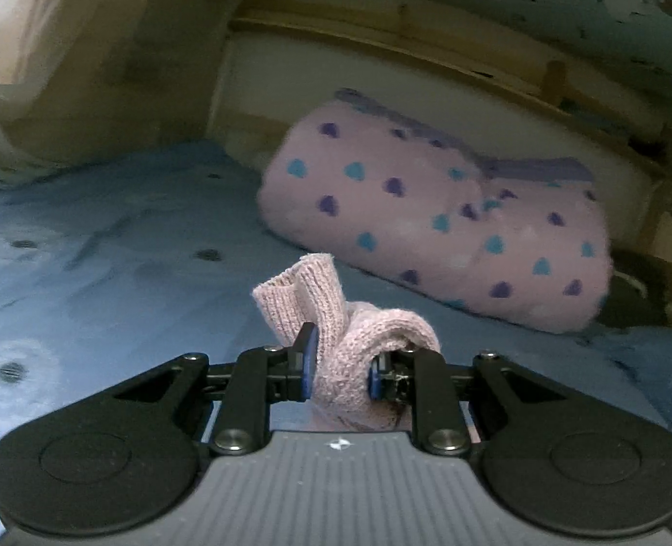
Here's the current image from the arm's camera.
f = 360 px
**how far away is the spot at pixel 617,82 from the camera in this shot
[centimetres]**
93.4

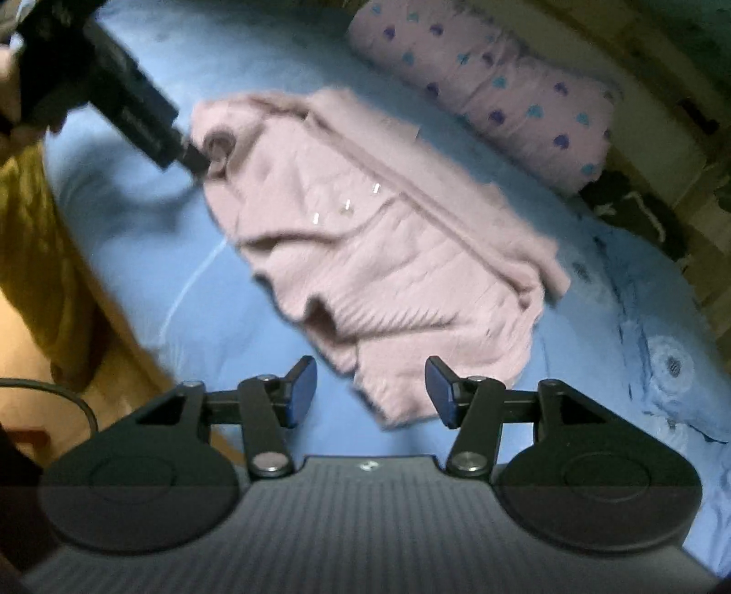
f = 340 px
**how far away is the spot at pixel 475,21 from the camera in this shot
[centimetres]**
75.6

